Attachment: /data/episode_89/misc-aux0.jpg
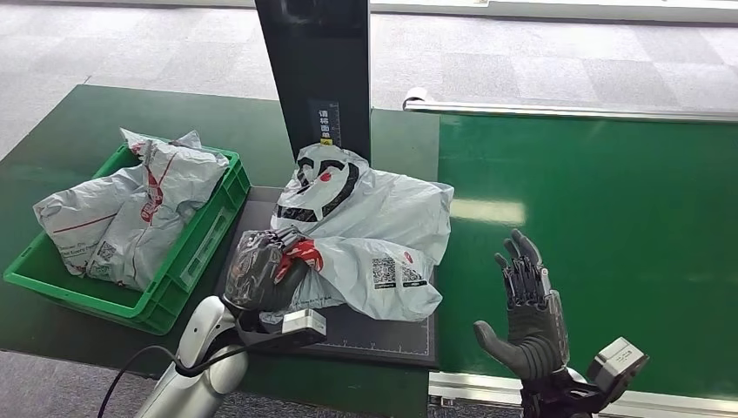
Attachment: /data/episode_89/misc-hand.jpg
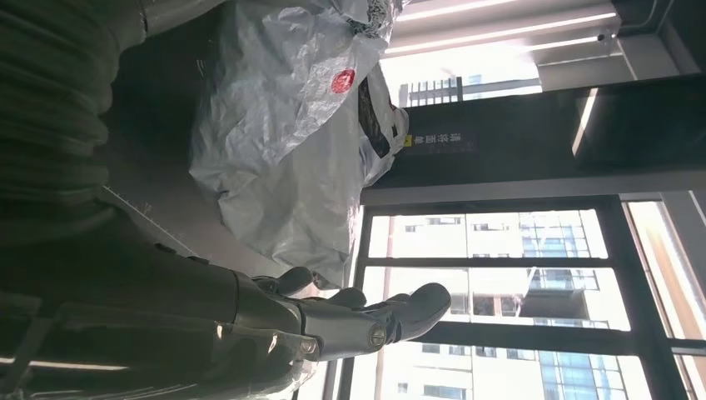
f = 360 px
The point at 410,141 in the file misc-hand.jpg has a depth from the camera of 50.4 cm.
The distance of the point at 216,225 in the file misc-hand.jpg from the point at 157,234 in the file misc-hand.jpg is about 9.0 cm.
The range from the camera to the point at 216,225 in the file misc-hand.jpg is 41.2 cm.
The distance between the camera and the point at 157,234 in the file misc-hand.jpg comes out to 32.4 cm.
